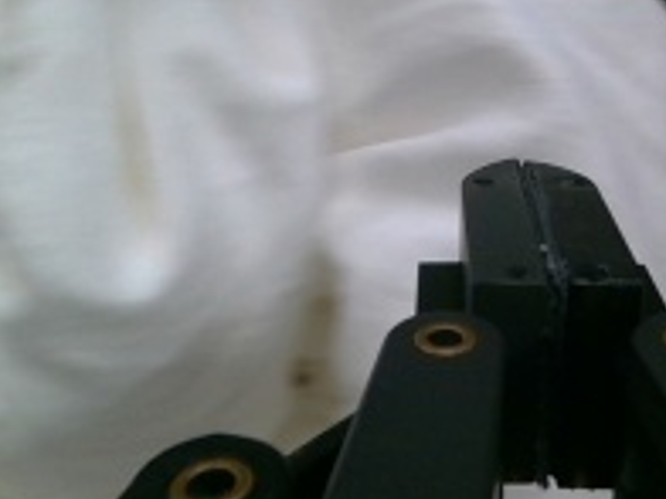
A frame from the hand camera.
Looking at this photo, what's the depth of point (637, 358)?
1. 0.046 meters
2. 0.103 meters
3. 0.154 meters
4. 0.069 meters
4. 0.069 meters

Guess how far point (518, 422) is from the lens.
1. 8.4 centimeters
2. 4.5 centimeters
1. 8.4 centimeters

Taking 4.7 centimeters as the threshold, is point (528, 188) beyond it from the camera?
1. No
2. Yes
2. Yes

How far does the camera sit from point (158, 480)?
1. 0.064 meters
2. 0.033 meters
1. 0.064 meters

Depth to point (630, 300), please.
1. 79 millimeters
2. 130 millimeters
1. 79 millimeters

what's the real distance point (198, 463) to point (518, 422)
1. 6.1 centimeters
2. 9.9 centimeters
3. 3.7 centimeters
3. 3.7 centimeters

